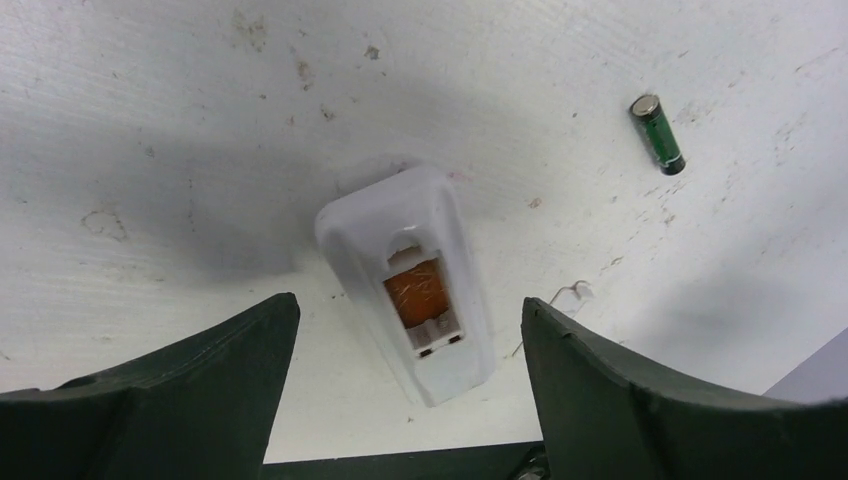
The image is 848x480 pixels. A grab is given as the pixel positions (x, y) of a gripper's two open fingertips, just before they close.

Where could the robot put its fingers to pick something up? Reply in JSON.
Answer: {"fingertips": [[624, 162], [686, 108]]}

